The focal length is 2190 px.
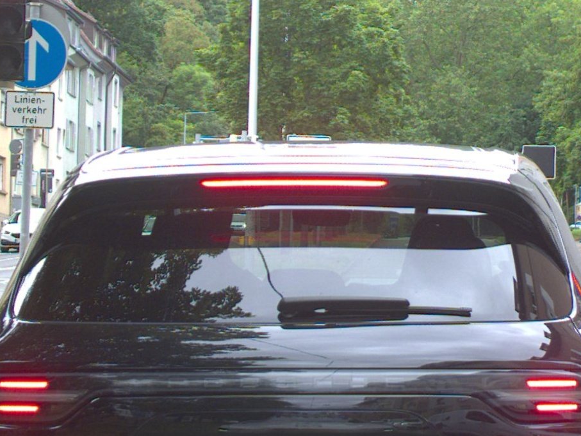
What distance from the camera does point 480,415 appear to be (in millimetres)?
4875

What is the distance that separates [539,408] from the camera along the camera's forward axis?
194 inches

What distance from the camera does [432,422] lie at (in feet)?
16.1

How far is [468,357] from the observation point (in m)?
4.98

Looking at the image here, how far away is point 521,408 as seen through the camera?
5.00 meters

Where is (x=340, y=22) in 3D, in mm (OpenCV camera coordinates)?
(1395, -5381, 60966)

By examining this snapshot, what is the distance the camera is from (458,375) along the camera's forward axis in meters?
4.91

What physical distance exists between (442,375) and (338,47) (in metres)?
59.5

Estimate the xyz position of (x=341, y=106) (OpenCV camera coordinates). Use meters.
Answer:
(1.45, -3.20, 63.19)

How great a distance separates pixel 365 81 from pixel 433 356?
2209 inches

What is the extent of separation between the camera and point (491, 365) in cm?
486

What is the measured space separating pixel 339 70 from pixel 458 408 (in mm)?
56732

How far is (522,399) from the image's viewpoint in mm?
4931

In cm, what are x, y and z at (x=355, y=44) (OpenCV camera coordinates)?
(191, -512, 6518)

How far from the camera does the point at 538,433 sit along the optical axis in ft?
16.3
